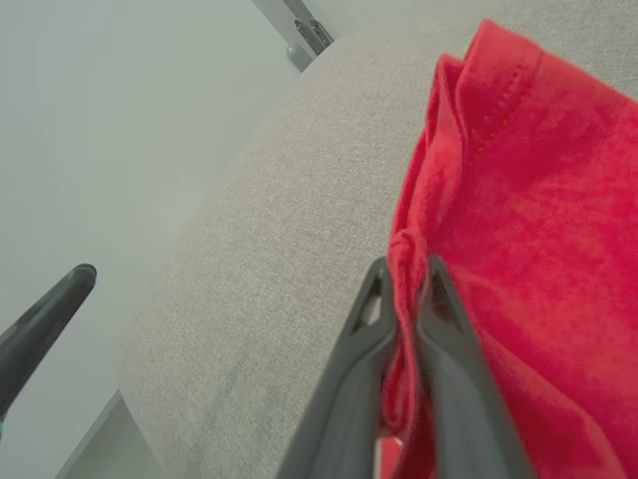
**Question:** ok so point (272, 312) and point (471, 15), which one is further away from the camera in this shot
**Answer:** point (471, 15)

**Question:** Could you check if point (249, 2) is closer to the camera than 50 cm? (Y/N)
**Answer:** N.

**Question:** Tell which is farther away: point (364, 260) or point (122, 17).
**Answer:** point (122, 17)

**Question:** What's the depth to point (294, 51)? Report lengths in cm. Round it. Leave out the unit.
**Answer:** 110

**Question:** Estimate the distance from the camera to point (365, 95). Report lengths in cm. Round it. Leave out the unit.
**Answer:** 40

**Question:** Measure how far point (272, 312) and point (471, 15) are from each other. Report lengths in cm. Round it. Leave out the unit.
**Answer:** 32

**Question:** How far is point (294, 51) located from point (122, 17)? Report lengths in cm. Round it. Leave out the unit.
**Answer:** 42

